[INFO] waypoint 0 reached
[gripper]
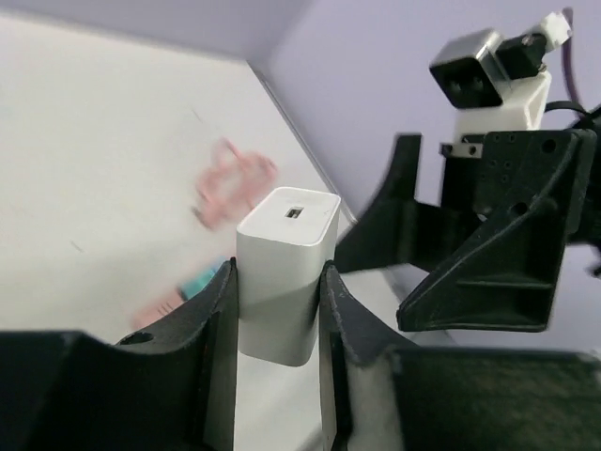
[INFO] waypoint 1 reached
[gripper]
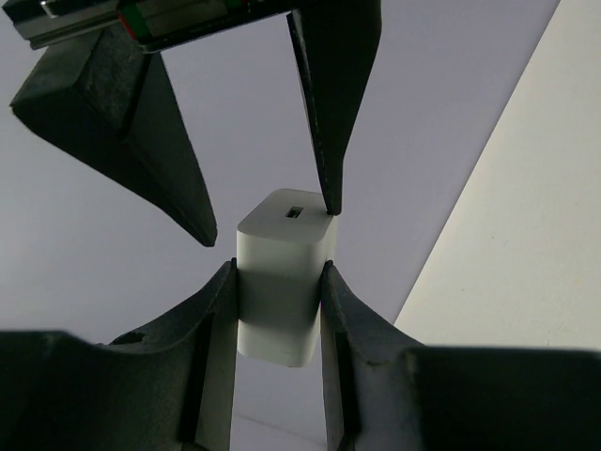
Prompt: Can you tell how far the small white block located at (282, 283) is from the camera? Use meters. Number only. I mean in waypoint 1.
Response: 0.131

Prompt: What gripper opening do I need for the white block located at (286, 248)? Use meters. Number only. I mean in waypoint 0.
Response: 0.029

